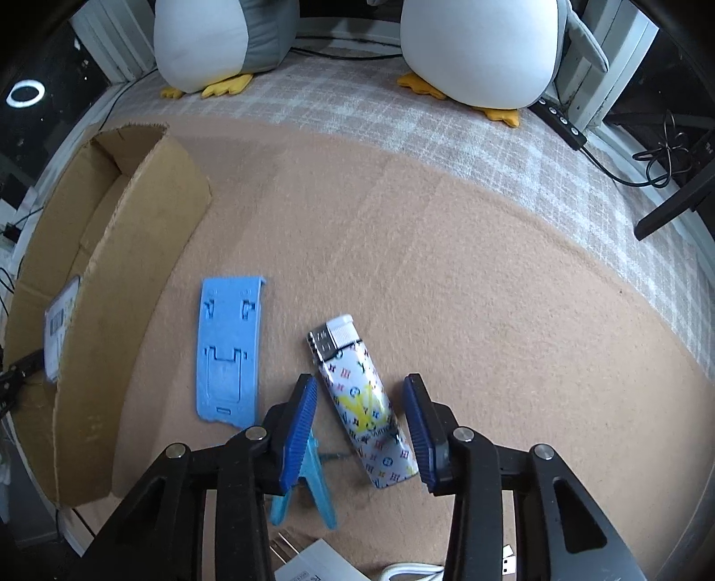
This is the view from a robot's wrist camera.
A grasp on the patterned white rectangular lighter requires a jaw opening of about 0.023 meters.
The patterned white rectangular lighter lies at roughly 0.115 meters from the camera.
